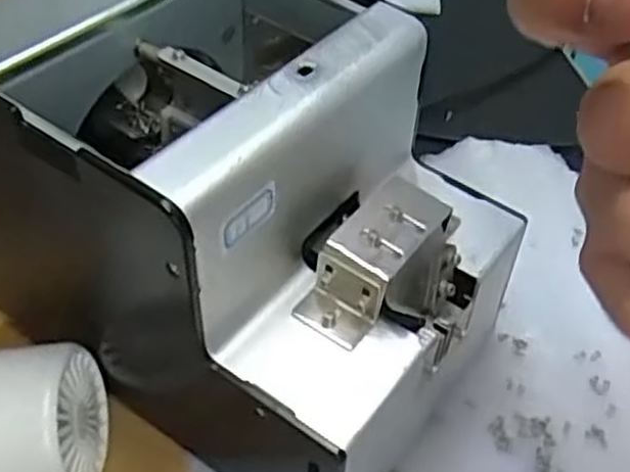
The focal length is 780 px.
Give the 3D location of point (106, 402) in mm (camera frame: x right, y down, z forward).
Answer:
(-80, 64, 318)

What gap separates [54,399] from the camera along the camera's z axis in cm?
27.9

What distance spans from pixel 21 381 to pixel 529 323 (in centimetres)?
21.3

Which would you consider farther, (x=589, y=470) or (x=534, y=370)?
(x=534, y=370)

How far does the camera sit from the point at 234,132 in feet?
0.751

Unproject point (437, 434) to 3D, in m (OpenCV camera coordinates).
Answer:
(0.050, 0.081, 0.317)

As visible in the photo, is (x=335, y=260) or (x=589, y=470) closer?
(x=335, y=260)

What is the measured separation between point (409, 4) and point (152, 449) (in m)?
0.348

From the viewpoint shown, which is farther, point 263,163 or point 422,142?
point 422,142

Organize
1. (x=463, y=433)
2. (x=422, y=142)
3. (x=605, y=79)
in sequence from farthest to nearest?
(x=422, y=142) → (x=463, y=433) → (x=605, y=79)

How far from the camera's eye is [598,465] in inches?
12.11

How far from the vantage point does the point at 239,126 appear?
0.754ft

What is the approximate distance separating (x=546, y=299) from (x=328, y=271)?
0.486ft

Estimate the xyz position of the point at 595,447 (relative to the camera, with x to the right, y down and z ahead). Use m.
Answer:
(0.115, 0.087, 0.312)

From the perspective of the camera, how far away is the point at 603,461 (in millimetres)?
308

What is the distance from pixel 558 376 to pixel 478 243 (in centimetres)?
8.8

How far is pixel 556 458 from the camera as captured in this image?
31.1 cm

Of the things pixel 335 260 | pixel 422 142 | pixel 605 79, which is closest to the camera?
pixel 605 79

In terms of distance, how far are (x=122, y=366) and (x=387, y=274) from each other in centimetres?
12.2

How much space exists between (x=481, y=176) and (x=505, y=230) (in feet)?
0.390

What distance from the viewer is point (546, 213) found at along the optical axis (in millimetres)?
391

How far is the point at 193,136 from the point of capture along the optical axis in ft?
0.735

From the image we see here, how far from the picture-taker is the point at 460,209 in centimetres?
29.8
